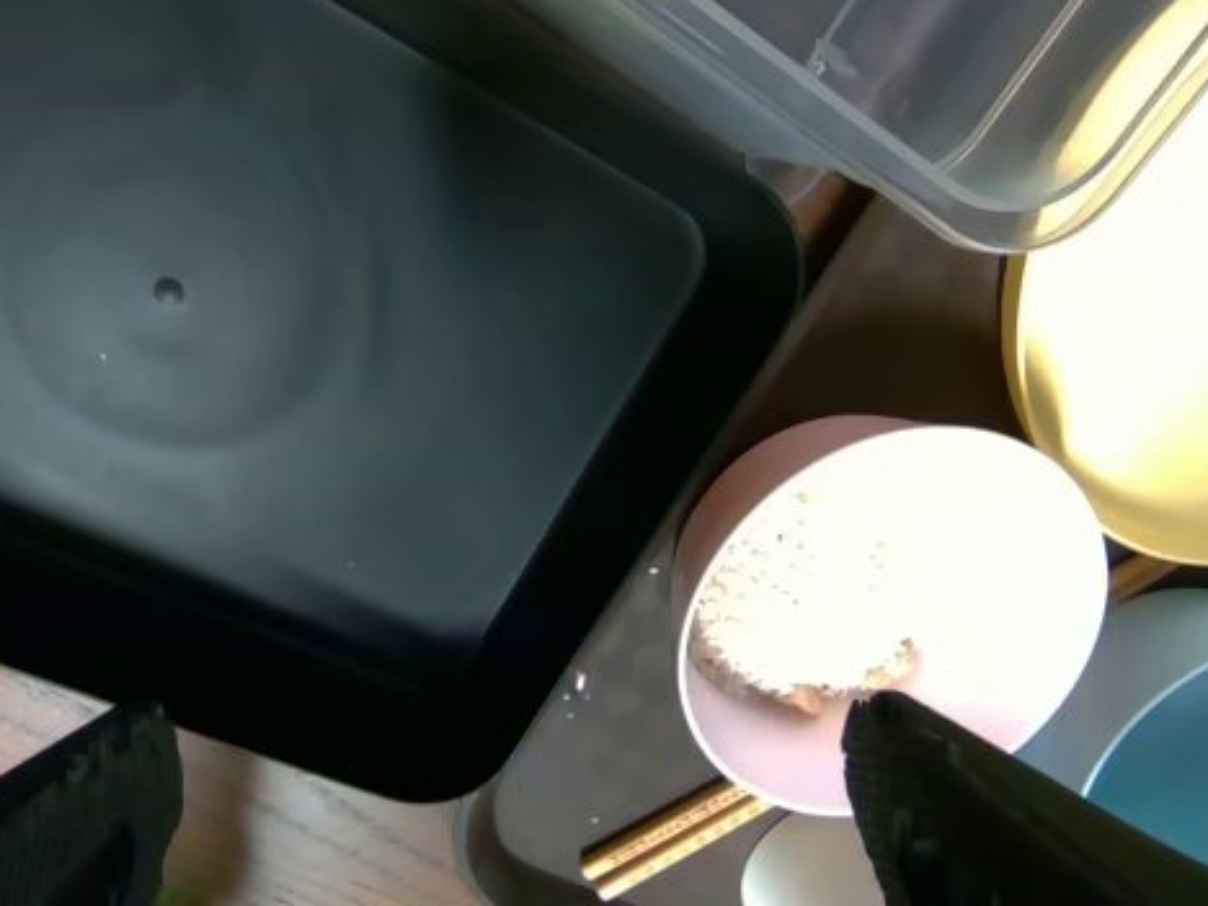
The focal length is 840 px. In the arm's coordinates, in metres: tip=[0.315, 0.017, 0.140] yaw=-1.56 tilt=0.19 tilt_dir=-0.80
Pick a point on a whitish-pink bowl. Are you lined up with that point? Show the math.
Whitish-pink bowl: pixel (979, 509)
Where the gripper would land: (433, 392)
Error right in the image ≈ 0.157 m
Error up in the image ≈ -0.033 m
Image right, in the arm's axes = (cos(yaw), sin(yaw)) = (cos(-1.56), sin(-1.56)) = (0.011, -1.000)
Image up, in the arm's axes = (-sin(yaw), cos(yaw)) = (1.000, 0.011)
Move = error right × image right + error up × image up = 0.157 × (0.011, -1.000) + (-0.033) × (1.000, 0.011) = (-0.031, -0.157) m
Target = tip + move = (0.315, 0.017) + (-0.031, -0.157) = (0.284, -0.140) m
Distance to move = √((-0.031)² + (-0.157)²) = 0.160 m
Lined up (within 0.02 m)? 0.160 ≥ 0.02, so no
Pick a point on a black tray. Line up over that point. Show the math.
Black tray: pixel (218, 354)
Where the gripper would land: (433, 392)
Error right in the image ≈ -0.058 m
Error up in the image ≈ 0.012 m
Image right, in the arm's axes = (cos(yaw), sin(yaw)) = (cos(-1.56), sin(-1.56)) = (0.011, -1.000)
Image up, in the arm's axes = (-sin(yaw), cos(yaw)) = (1.000, 0.011)
Move = error right × image right + error up × image up = -0.058 × (0.011, -1.000) + 0.012 × (1.000, 0.011) = (0.011, 0.058) m
Target = tip + move = (0.315, 0.017) + (0.011, 0.058) = (0.326, 0.075) m
Distance to move = √(0.011² + 0.058²) = 0.059 m
Lined up already (within 0.02 m)? 0.059 ≥ 0.02, so no
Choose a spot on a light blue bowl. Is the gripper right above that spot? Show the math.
Light blue bowl: pixel (1186, 734)
Where the gripper would land: (433, 392)
Error right in the image ≈ 0.278 m
Error up in the image ≈ -0.139 m
Image right, in the arm's axes = (cos(yaw), sin(yaw)) = (cos(-1.56), sin(-1.56)) = (0.011, -1.000)
Image up, in the arm's axes = (-sin(yaw), cos(yaw)) = (1.000, 0.011)
Move = error right × image right + error up × image up = 0.278 × (0.011, -1.000) + (-0.139) × (1.000, 0.011) = (-0.136, -0.280) m
Target = tip + move = (0.315, 0.017) + (-0.136, -0.280) = (0.179, -0.263) m
Distance to move = √((-0.136)² + (-0.280)²) = 0.311 m
Lined up (within 0.02 m)? 0.311 ≥ 0.02, so no
